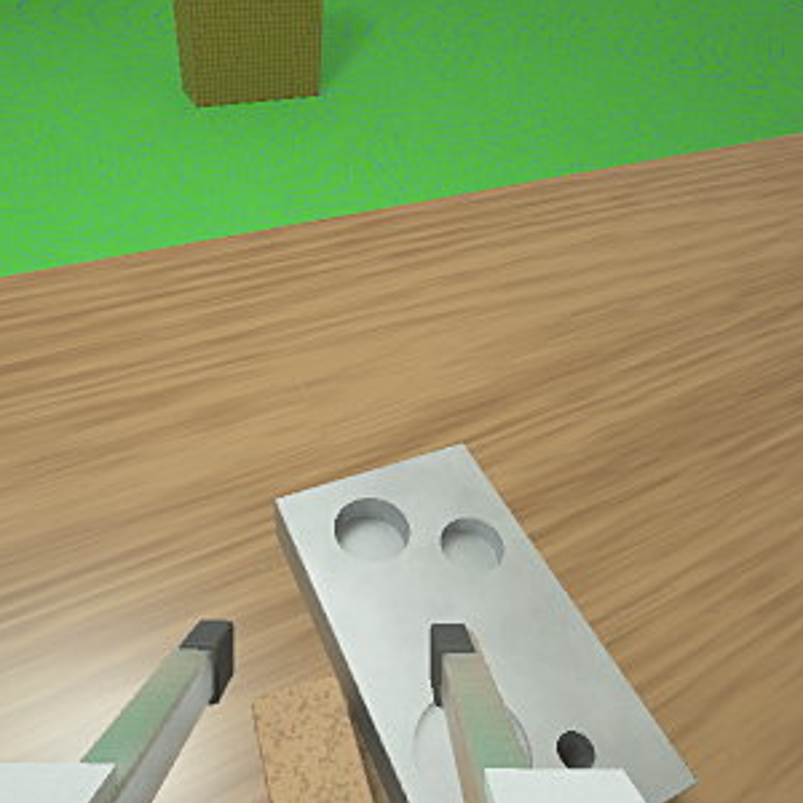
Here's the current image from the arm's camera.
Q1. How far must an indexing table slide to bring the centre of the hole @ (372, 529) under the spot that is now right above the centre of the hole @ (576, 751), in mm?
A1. 130 millimeters

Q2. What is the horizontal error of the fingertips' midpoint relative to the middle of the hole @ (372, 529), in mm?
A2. 111 millimeters

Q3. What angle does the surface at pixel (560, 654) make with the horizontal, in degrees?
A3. 0°

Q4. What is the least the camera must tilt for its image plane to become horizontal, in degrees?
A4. 45°

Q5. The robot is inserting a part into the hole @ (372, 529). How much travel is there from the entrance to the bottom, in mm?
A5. 18 millimeters

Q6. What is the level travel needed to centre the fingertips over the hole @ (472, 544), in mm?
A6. 125 millimeters

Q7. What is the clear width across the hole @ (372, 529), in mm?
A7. 38 millimeters

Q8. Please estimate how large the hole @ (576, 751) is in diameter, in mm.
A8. 16 millimeters

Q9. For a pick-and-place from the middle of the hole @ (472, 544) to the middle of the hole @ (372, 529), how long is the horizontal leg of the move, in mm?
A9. 50 millimeters

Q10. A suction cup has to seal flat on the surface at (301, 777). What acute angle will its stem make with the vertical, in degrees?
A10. 0°

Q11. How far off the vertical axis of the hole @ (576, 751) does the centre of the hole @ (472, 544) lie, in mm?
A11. 100 millimeters

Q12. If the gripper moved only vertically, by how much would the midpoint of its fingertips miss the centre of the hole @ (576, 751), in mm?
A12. 104 millimeters

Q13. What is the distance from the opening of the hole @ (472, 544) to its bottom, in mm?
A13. 13 millimeters

